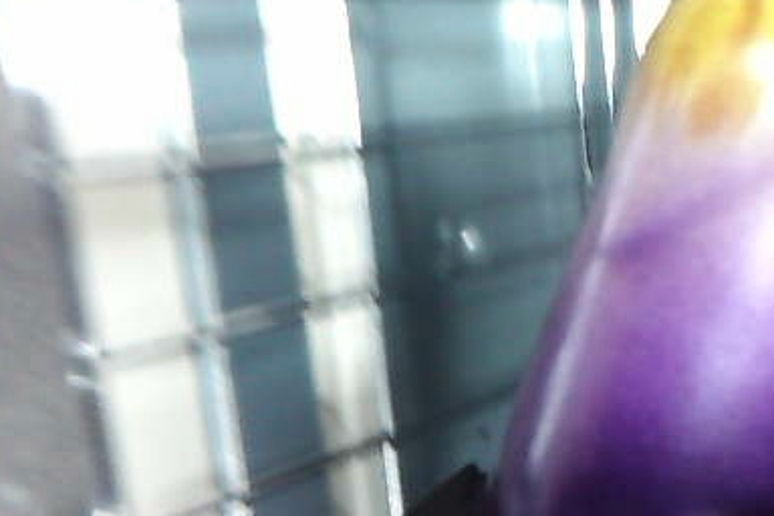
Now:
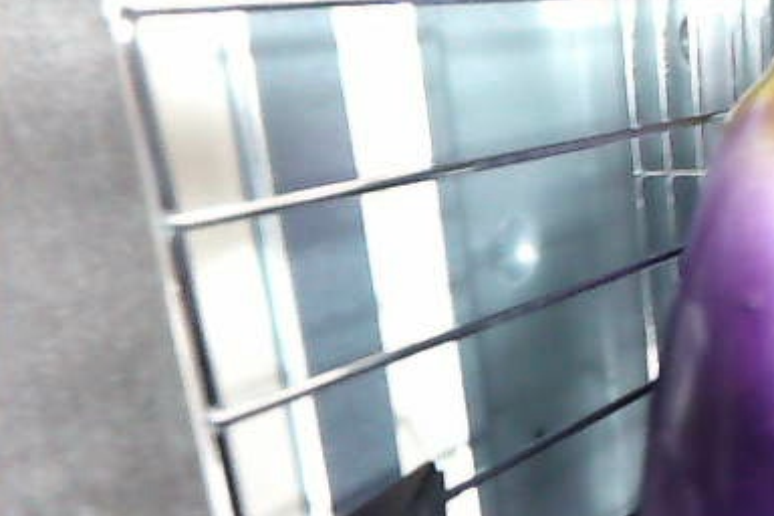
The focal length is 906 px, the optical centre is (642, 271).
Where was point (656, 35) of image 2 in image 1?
[604, 55]
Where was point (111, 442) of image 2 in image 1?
[45, 422]
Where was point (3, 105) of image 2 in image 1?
out of view
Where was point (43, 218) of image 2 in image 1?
out of view
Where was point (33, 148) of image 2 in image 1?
out of view
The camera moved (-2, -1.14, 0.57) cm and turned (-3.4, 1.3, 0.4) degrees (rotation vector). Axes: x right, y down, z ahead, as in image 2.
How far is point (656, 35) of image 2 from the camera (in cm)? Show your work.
Match in image 1: (604, 55)
Lens distortion: small
Without the rotation = (604, 55) rotated by (3.4, -1.3, -0.4) degrees = (581, -3)
Disparity in x = 581 − 656 = -75 px
Pixels from centre = 581 − 642 = -61 px
Depth = (focal length × move right − pixels from centre × move ahead) / disparity = (906 × (-2) − (-61) × 0.57) / (-75) = (-1812 − (-34.77)) / (-75) = -1777.23 / (-75) = 23.7 cm
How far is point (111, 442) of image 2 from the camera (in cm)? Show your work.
Match in image 1: (45, 422)
Lens distortion: small
Without the rotation = (45, 422) rotated by (3.4, -1.3, -0.4) degrees = (21, 373)
Disparity in x = 21 − 111 = -90 px
Pixels from centre = 21 − 642 = -621 px
Depth = (focal length × move right − pixels from centre × move ahead) / disparity = (906 × (-2) − (-621) × 0.57) / (-90) = (-1812 − (-353.97)) / (-90) = -1458.03 / (-90) = 16.2 cm
